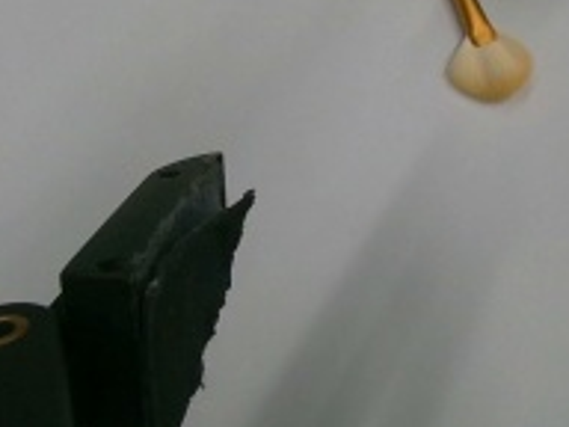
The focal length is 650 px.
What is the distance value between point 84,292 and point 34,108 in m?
0.14

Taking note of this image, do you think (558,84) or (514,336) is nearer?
(514,336)

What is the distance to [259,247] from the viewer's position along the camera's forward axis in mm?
182

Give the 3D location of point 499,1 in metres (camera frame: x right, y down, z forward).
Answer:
(0.078, -0.077, 0.221)

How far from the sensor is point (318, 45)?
0.21 meters

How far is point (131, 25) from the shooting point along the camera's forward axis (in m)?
0.21

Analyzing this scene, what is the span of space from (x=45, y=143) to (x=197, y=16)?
0.06 meters

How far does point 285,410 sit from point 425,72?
11.3 centimetres

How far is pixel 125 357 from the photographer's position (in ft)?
0.26

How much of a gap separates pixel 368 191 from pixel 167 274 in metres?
0.12

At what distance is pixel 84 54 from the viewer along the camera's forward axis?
206mm

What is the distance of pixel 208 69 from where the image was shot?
206mm

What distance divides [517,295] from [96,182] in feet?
0.40

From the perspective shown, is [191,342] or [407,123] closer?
[191,342]

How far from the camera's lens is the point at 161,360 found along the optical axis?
0.08 meters

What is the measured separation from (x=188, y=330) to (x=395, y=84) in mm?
138

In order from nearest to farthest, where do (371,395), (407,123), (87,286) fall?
(87,286)
(371,395)
(407,123)

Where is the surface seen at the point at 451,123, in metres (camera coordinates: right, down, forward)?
(0.053, -0.029, 0.199)

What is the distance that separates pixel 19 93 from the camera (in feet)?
0.66

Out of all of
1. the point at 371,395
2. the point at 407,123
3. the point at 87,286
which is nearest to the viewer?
the point at 87,286

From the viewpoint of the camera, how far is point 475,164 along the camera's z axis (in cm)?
19.4

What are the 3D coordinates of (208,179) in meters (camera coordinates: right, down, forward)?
(-0.011, -0.005, 0.101)

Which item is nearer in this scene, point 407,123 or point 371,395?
point 371,395
